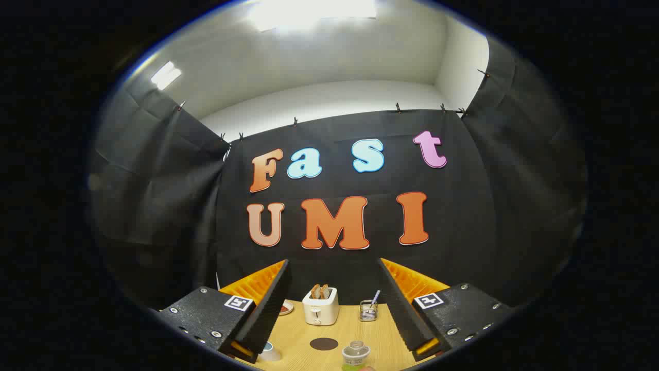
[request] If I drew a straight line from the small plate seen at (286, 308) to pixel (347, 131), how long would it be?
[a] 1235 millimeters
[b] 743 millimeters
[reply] [a] 1235 millimeters
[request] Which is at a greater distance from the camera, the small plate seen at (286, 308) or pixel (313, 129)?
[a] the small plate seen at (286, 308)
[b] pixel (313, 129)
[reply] [b] pixel (313, 129)
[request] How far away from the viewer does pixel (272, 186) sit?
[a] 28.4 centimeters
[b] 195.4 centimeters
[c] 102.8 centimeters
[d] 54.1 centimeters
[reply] [c] 102.8 centimeters
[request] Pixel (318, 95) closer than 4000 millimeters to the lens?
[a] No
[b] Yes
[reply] [b] Yes
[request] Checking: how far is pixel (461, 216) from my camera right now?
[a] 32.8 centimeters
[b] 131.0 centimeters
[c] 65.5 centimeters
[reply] [c] 65.5 centimeters
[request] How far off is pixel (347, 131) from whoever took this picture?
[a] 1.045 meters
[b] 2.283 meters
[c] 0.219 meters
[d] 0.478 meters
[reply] [a] 1.045 meters
